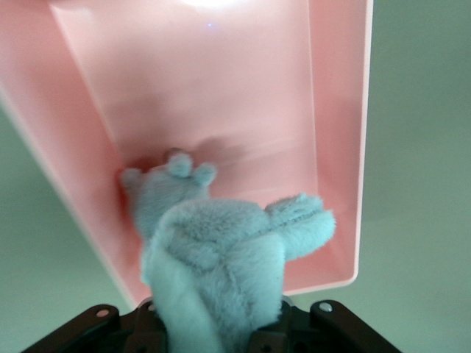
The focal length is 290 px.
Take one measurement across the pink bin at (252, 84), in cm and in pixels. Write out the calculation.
True size ≈ 24.4 cm
Edges: (33, 151), (363, 151)
Size in the image = 363 - 33 = 330 px
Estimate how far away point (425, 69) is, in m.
0.281
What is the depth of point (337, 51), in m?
0.209
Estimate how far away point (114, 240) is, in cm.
29.4
